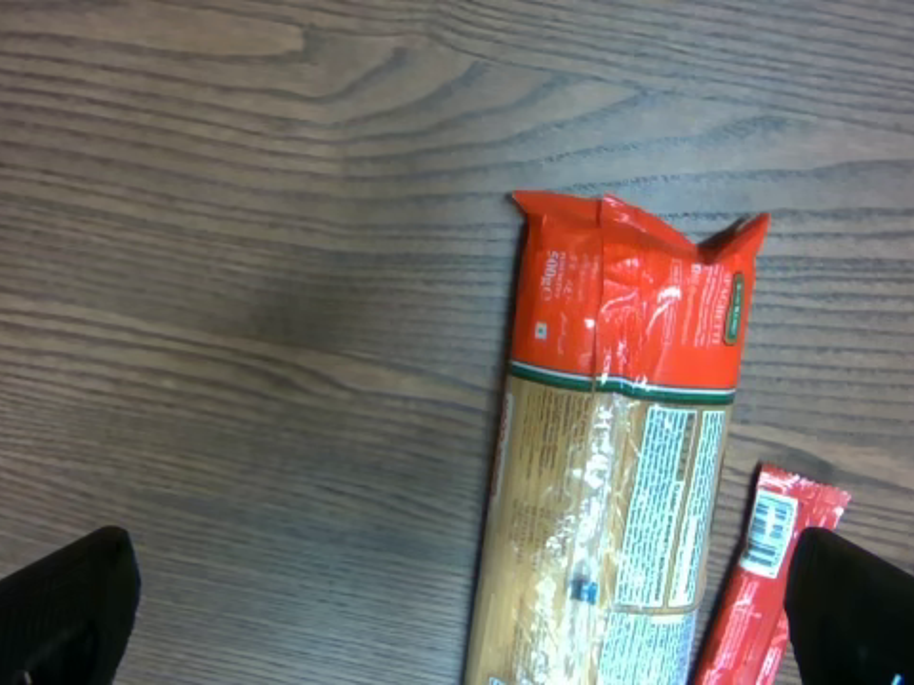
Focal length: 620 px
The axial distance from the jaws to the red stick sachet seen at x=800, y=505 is 119 mm.
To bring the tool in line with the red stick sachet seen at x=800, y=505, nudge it right.
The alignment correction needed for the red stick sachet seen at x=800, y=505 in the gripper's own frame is 137 mm to the right and 92 mm down.
